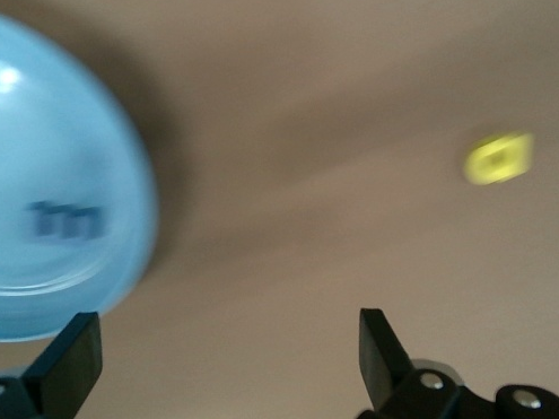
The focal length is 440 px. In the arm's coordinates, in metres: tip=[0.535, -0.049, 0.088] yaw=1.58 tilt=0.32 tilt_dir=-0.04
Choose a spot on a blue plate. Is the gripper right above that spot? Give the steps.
Blue plate: pixel (26, 192)
Where the gripper would land: (244, 194)
Error right in the picture ≈ -0.124 m
Error up in the picture ≈ 0.004 m
Picture right, in the arm's axes = (cos(yaw), sin(yaw)) = (cos(1.58), sin(1.58)) = (-0.009, 1.000)
Picture up, in the arm's axes = (-sin(yaw), cos(yaw)) = (-1.000, -0.009)
Move = error right * picture right + error up * picture up = -0.124 * (-0.009, 1.000) + 0.004 * (-1.000, -0.009) = (-0.003, -0.124) m
Goal = tip + move = (0.535, -0.049) + (-0.003, -0.124) = (0.532, -0.173) m
Length of the move = sqrt((-0.003)^2 + (-0.124)^2) = 0.124 m
Lined up (within 0.02 m)? 0.124 >= 0.02, so no
